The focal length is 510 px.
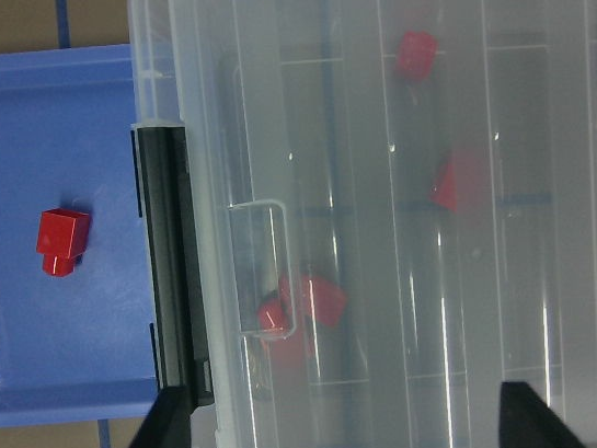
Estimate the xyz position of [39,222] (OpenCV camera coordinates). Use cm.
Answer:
(-24.3, -0.1, 47.9)

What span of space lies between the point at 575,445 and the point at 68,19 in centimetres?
49.8

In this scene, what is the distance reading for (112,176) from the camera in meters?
0.474

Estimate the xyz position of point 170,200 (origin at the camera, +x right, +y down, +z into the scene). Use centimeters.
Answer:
(-7.6, -1.4, 30.1)

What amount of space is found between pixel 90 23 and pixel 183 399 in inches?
16.69

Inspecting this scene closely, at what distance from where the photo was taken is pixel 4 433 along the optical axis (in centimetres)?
50.4

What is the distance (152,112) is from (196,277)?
10.2 cm

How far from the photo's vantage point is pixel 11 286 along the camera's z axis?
0.486m

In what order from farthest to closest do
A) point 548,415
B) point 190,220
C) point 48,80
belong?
point 48,80 → point 190,220 → point 548,415

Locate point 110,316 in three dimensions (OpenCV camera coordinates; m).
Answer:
(-0.180, 0.088, 0.489)

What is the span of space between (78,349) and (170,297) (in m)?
0.243

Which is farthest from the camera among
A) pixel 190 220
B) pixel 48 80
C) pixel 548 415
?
pixel 48 80

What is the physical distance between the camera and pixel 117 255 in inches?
19.00

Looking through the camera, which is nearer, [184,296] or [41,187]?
[184,296]

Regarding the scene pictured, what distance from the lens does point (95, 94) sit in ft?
1.524

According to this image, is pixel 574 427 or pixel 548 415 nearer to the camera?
pixel 548 415

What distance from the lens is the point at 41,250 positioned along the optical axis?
0.452 metres

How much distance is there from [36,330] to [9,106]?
212 mm

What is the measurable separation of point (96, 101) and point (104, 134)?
3.0 centimetres

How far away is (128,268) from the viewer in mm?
484

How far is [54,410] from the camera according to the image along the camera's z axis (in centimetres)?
47.9

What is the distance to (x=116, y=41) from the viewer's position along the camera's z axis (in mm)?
460
